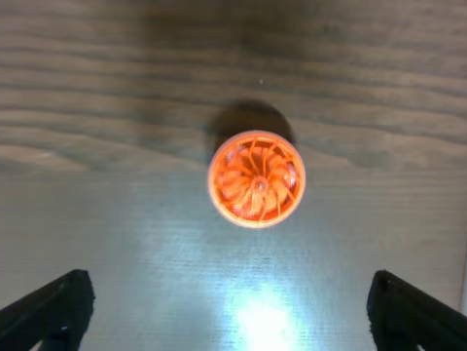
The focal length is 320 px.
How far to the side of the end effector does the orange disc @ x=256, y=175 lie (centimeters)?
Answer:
1.7 cm right
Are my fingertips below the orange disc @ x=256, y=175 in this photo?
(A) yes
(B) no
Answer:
(A) yes
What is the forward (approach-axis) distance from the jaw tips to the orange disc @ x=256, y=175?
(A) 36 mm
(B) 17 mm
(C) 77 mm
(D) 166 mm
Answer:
(C) 77 mm
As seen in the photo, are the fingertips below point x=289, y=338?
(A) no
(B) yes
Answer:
(A) no
